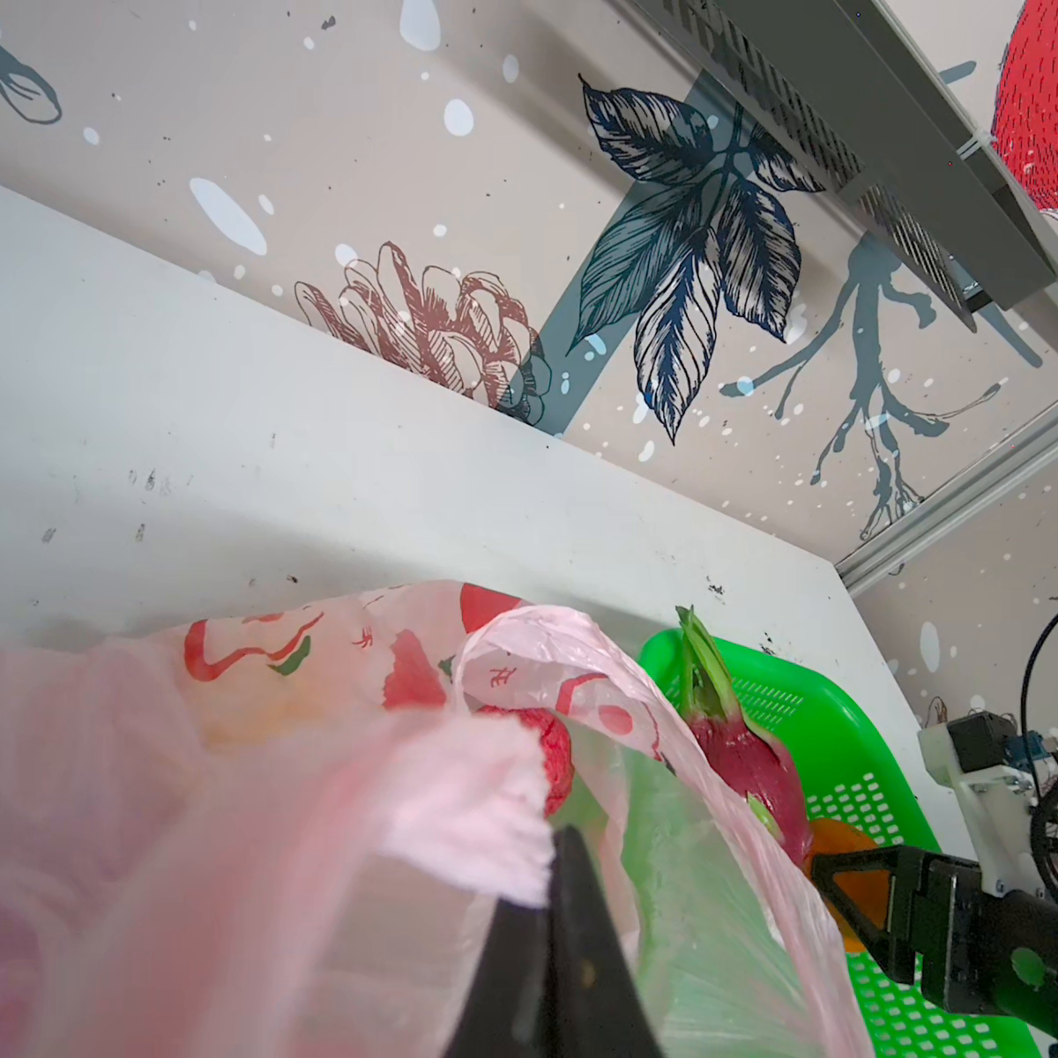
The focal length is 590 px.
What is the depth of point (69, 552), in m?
0.309
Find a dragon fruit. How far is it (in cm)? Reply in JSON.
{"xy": [746, 755], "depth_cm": 37.7}
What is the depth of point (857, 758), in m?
0.479
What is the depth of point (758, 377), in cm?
69.1
